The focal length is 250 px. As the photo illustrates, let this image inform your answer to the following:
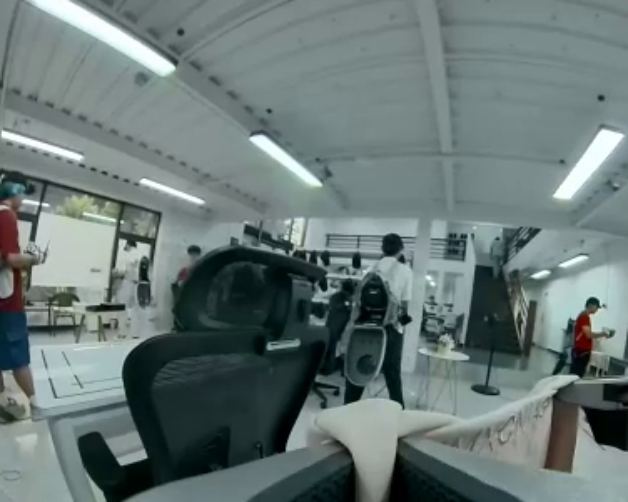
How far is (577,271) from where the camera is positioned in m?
3.58

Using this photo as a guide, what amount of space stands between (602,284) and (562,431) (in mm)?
5789

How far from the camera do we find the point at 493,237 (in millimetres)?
4165

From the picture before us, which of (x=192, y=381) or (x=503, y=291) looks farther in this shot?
(x=503, y=291)

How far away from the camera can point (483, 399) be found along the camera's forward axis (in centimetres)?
229.4

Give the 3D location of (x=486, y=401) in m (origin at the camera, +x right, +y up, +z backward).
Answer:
(2.073, -1.809, -2.234)

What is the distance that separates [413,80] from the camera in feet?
6.12

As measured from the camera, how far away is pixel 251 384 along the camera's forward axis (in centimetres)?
50.7

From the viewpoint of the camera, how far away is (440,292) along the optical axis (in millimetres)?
4061

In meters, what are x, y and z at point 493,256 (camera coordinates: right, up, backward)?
(3.400, 0.040, -4.094)

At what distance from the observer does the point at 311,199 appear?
4949mm

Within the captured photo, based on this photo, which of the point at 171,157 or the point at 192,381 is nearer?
the point at 192,381

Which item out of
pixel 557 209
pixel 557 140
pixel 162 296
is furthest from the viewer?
pixel 162 296

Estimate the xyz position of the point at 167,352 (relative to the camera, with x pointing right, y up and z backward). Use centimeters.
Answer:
(-23.0, -14.3, -35.8)

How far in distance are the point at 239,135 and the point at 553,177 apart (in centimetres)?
388.4

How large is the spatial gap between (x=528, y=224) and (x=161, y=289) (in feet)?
22.55

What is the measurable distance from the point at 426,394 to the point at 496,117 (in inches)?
124.26

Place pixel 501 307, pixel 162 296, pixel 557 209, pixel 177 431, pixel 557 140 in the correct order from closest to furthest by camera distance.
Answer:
pixel 177 431
pixel 557 140
pixel 557 209
pixel 501 307
pixel 162 296

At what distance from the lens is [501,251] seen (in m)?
4.14

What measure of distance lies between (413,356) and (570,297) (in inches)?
156.67

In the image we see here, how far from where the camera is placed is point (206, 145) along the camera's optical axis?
351.9cm

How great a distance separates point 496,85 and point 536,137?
79.2 cm

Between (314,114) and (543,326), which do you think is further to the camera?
(543,326)
